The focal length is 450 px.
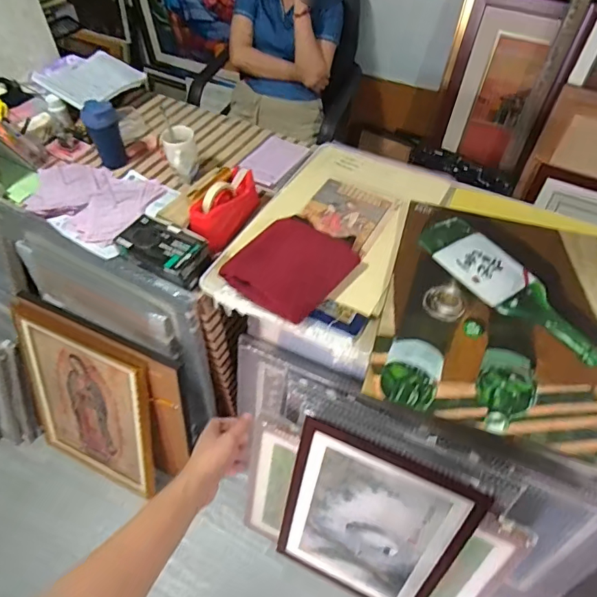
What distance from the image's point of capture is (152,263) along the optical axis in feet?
3.085

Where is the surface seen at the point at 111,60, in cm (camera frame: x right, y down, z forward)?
(-58.7, -74.7, 142.6)

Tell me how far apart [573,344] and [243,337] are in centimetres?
69.8

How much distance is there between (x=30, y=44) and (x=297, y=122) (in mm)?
858

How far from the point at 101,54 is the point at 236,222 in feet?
2.726

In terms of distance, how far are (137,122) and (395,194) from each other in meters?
0.804

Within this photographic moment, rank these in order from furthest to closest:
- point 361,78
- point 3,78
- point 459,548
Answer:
point 361,78 > point 3,78 > point 459,548

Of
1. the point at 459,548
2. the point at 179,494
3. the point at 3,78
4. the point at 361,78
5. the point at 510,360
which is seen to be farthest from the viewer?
the point at 361,78

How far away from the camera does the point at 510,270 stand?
3.001ft

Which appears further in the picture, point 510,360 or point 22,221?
point 22,221

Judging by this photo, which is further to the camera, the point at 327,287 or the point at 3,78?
the point at 3,78

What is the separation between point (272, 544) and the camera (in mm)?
1298

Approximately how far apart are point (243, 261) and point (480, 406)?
1.619ft

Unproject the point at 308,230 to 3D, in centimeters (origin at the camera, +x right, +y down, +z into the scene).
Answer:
(2.0, -13.9, 92.2)

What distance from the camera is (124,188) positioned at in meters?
1.128

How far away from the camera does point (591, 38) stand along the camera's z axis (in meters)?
1.320

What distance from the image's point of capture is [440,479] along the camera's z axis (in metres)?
0.938

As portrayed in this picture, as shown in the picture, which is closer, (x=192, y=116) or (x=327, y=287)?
(x=327, y=287)

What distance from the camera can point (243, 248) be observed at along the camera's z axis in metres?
0.904

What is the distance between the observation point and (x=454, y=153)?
170.8 cm

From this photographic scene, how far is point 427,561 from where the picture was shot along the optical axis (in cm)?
104.3

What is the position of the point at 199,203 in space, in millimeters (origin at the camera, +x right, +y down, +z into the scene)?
(-214, -207, 986)

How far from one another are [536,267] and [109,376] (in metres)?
1.029
